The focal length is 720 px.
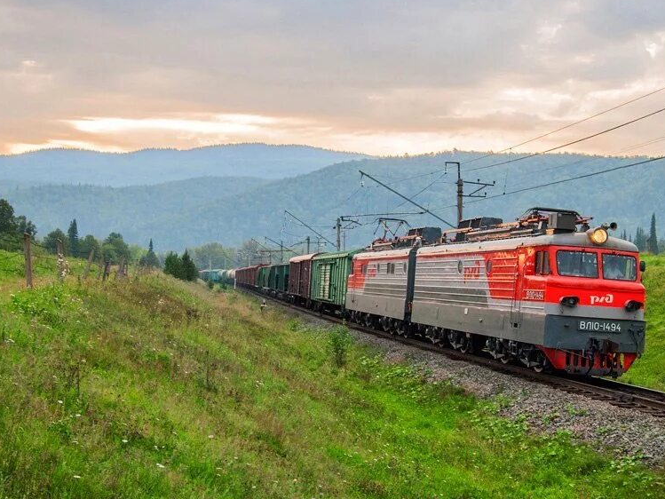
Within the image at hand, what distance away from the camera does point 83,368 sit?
42.2ft

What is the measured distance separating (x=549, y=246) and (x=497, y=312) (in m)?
3.63

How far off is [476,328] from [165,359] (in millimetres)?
11585

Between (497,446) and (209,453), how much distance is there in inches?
282

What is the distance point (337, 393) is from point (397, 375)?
4.52 m

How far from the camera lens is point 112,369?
45.2ft

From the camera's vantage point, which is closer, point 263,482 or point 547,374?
point 263,482

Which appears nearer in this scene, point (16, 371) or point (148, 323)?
point (16, 371)

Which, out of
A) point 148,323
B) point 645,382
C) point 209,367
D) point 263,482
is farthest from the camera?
point 645,382

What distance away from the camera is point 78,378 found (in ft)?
37.0

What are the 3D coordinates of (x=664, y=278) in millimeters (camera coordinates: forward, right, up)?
(37780, 17961, -1577)

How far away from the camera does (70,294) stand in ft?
66.4

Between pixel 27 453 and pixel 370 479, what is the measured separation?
20.0ft

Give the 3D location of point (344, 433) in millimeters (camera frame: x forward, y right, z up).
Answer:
(15186, 257, -3866)

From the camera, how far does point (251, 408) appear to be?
47.4ft

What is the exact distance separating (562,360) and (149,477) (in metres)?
13.8

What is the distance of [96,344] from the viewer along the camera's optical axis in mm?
14772

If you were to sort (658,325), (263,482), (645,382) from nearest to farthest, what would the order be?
1. (263,482)
2. (645,382)
3. (658,325)

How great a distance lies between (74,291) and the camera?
21.1m

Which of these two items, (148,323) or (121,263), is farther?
(121,263)

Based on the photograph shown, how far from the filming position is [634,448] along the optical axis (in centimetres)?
1326

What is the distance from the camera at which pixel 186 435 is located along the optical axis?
1094cm

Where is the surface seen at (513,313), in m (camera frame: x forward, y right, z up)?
(20.97, 5.36, -1.91)
